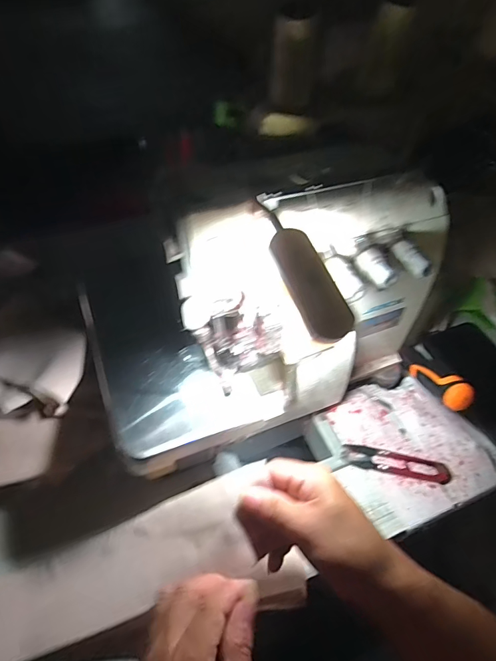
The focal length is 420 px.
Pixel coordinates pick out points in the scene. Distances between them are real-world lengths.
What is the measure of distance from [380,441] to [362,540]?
7.04 inches

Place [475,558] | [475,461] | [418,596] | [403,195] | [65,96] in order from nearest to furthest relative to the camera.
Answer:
[418,596] → [403,195] → [475,461] → [475,558] → [65,96]

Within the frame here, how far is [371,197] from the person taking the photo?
318mm

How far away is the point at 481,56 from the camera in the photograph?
1.673 ft

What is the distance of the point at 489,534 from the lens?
1.908ft

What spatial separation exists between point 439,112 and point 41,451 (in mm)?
649

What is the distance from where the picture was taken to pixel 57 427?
36.7 centimetres

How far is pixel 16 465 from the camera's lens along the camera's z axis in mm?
352

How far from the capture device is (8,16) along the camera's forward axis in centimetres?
116.2

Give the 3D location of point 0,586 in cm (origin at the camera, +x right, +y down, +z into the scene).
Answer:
(-19.8, 20.5, 33.9)

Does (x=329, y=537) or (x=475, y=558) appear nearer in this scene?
(x=329, y=537)

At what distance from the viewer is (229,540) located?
0.992ft

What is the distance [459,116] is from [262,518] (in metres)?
0.57

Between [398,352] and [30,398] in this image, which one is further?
[398,352]

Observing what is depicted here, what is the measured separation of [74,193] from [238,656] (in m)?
1.51

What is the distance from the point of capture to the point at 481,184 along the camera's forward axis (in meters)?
0.58

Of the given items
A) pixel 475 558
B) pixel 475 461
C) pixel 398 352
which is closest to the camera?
pixel 475 461

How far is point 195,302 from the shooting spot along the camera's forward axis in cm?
30.2

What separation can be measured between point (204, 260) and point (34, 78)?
133.7cm

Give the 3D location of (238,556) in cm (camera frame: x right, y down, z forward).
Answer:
(-0.7, 16.0, 30.0)

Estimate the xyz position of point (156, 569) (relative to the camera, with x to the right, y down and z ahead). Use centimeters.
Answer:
(-6.9, 18.0, 31.9)

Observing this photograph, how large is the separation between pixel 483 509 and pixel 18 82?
5.169ft

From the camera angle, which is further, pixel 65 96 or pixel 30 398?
pixel 65 96
